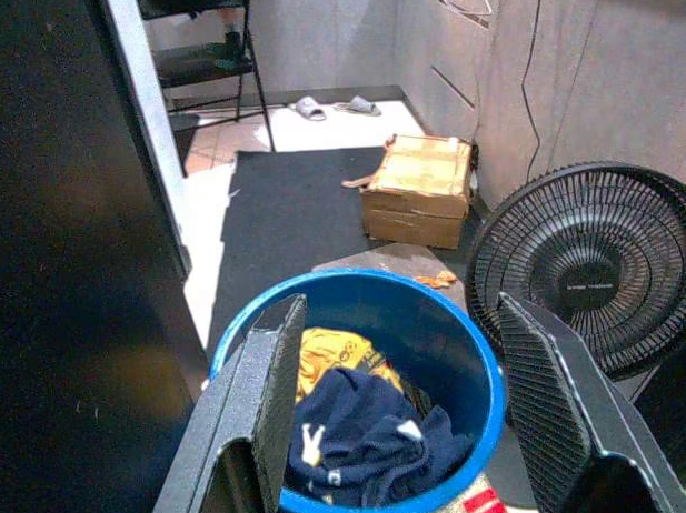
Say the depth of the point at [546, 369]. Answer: Depth: 8.3 cm.
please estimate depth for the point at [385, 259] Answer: Roughly 134.0 cm.
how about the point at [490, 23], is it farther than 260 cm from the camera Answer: no
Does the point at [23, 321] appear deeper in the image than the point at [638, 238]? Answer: no
